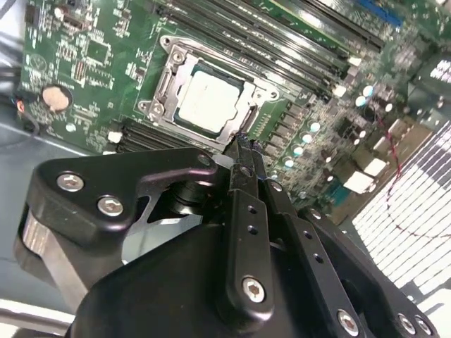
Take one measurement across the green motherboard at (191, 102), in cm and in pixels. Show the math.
Physical span ≈ 31.7 cm
Edges: (27, 102), (409, 102)
Span in pixels = 409 - 27 = 382 px
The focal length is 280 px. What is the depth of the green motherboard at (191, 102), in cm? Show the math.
Depth = focal length · physical span / span in pixels = 280 · 31.7 / 382 = 23.2 cm
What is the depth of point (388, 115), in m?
0.24
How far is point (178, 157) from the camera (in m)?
0.10
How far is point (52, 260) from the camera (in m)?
0.07
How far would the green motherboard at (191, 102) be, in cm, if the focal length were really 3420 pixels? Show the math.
Depth = focal length · physical span / span in pixels = 3420 · 31.7 / 382 = 283.8 cm
